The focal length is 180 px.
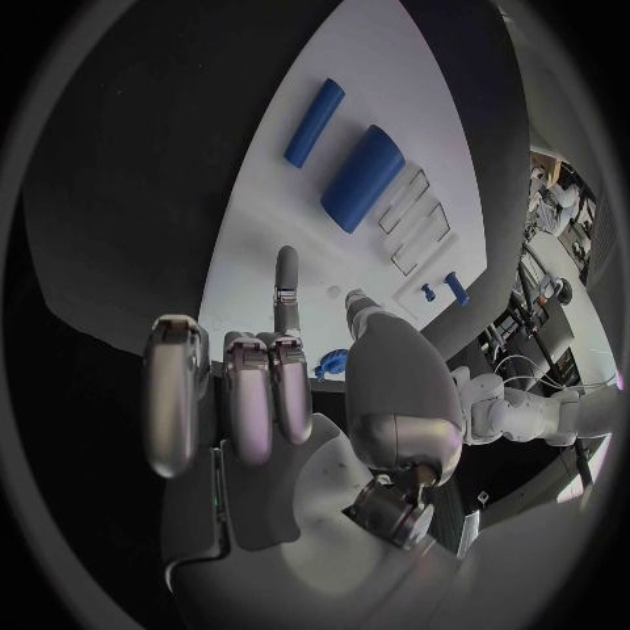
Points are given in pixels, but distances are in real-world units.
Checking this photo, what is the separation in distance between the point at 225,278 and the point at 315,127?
0.120m

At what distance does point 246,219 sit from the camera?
11.8 centimetres

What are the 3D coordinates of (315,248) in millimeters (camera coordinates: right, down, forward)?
(4, -47, 153)

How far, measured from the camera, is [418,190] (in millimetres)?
126

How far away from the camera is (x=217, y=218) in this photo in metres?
0.128

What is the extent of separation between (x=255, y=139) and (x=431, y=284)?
0.844ft

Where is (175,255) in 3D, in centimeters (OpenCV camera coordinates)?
(-13.0, -4.6, 13.6)

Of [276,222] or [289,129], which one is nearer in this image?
[289,129]

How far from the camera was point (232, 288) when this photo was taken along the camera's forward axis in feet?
0.504

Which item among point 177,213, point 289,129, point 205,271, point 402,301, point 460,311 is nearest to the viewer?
point 289,129

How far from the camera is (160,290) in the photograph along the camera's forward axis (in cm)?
15.3

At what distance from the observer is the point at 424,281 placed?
21.7 cm

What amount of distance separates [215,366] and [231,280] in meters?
0.159

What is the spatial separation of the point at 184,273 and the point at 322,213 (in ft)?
0.471

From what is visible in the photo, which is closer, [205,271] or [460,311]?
[205,271]

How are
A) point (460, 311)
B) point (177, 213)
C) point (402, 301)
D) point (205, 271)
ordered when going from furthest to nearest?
point (460, 311), point (402, 301), point (205, 271), point (177, 213)

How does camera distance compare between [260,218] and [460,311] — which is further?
[460,311]

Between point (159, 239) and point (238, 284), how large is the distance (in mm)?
86

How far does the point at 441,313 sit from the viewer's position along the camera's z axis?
0.314m

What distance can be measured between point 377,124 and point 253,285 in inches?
5.95

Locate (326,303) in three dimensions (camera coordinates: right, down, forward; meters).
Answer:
(0.017, -0.010, 0.198)

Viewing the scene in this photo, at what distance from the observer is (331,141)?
0.103m

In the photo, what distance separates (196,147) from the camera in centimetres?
8.8
